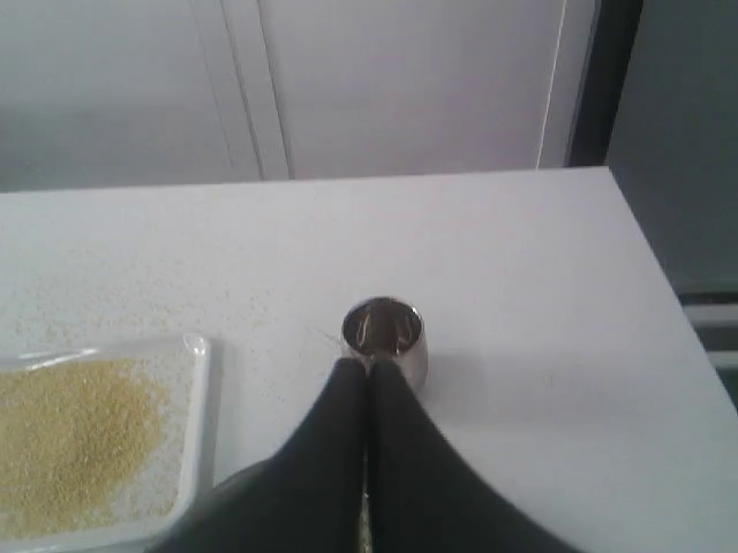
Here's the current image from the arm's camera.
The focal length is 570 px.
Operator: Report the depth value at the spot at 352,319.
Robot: 48.5 cm or so.
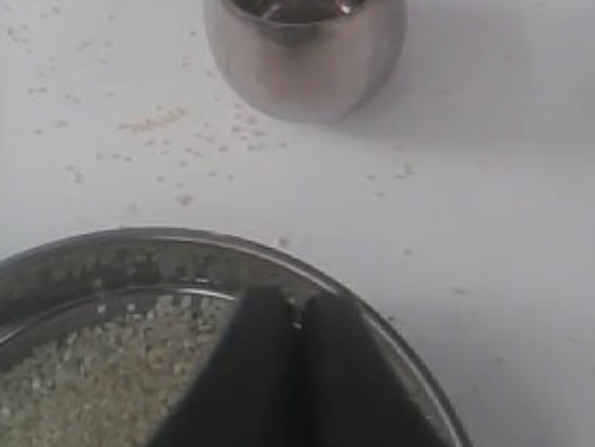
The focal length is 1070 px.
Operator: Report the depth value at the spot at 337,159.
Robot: 40.8 cm or so.
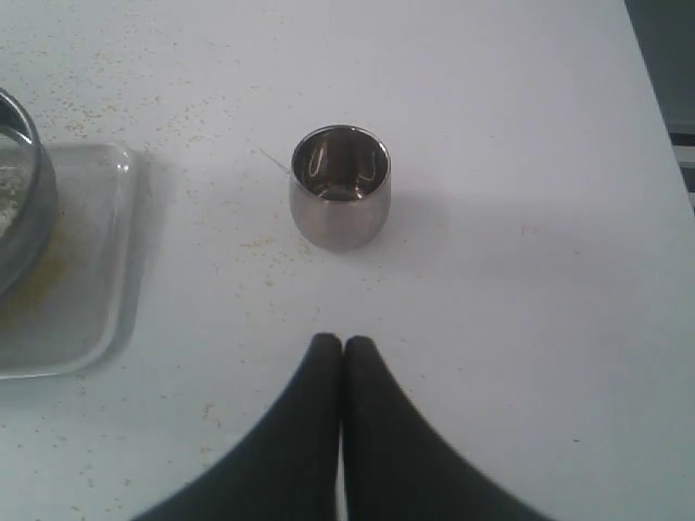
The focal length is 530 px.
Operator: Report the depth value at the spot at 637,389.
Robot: 36.1 cm or so.
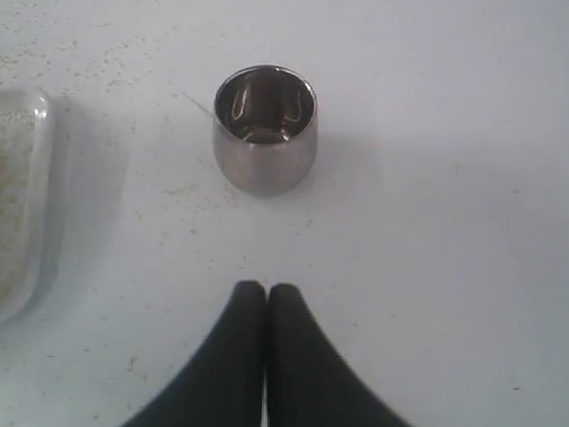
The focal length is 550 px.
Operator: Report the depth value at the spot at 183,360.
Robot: 35.9 cm or so.
